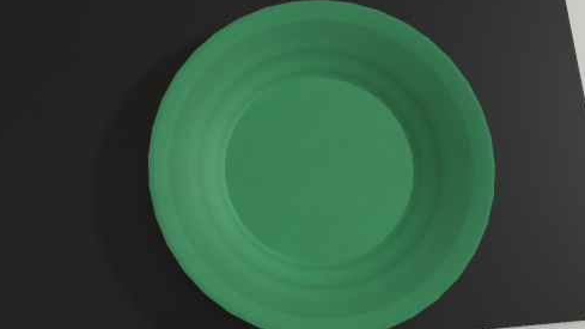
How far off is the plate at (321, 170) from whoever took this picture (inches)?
17.4 inches.
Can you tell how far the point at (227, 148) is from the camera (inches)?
17.4 inches.
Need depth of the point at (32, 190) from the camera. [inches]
17.1 inches.
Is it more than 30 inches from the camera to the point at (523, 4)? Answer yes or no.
No.
